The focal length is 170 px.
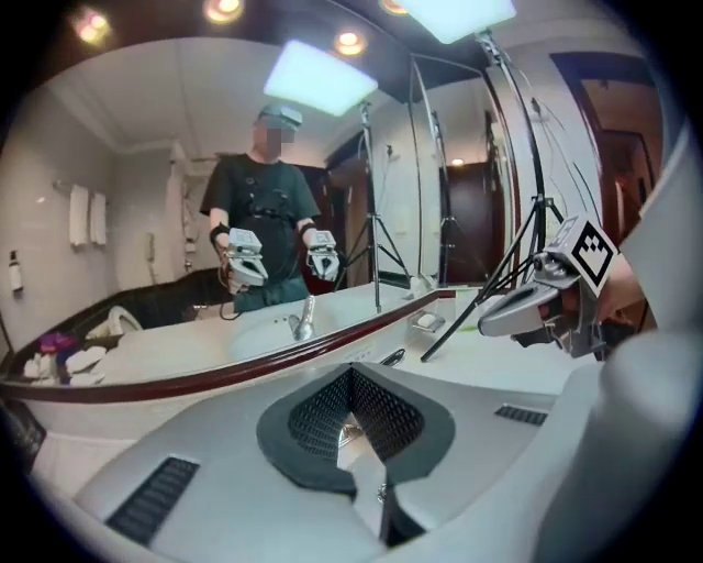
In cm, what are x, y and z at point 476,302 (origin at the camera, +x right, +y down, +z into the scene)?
(29.5, 5.7, 32.6)

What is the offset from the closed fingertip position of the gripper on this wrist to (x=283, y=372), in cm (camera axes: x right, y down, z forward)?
(-11.9, 10.7, 14.0)

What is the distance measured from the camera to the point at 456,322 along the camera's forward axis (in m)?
0.351

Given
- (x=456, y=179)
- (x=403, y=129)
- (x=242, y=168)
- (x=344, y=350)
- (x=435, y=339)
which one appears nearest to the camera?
(x=344, y=350)

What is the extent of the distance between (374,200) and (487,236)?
57.2 cm

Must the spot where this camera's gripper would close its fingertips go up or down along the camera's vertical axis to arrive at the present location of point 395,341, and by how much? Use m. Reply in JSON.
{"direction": "down", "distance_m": 0.123}

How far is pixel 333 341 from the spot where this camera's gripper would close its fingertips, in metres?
0.211

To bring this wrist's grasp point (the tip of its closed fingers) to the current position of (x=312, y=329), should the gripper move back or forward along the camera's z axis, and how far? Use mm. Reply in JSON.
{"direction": "forward", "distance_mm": 279}

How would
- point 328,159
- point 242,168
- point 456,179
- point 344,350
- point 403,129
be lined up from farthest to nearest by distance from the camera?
point 328,159, point 403,129, point 456,179, point 242,168, point 344,350

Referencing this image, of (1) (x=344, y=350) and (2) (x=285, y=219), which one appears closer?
(1) (x=344, y=350)

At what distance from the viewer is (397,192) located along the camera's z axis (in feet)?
3.049

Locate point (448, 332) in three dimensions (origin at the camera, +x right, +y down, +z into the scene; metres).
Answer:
(0.244, 0.133, 0.358)

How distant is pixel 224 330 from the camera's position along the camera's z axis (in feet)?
1.832

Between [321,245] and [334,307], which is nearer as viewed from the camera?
[321,245]

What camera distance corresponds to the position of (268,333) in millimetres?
555

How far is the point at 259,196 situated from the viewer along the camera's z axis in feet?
2.144

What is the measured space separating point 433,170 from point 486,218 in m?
0.375

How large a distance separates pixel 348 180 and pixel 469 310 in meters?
1.648

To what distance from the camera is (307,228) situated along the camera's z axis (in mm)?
802

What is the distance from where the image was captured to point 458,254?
74.0cm

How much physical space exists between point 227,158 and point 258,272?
625mm

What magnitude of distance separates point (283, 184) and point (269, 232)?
0.253 meters

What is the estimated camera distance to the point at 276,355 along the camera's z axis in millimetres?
248

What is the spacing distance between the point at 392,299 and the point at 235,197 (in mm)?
873

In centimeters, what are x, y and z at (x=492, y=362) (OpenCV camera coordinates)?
(39.0, 22.8, 33.6)

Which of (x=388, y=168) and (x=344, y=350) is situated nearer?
(x=344, y=350)

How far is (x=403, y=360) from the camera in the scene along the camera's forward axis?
0.402 meters
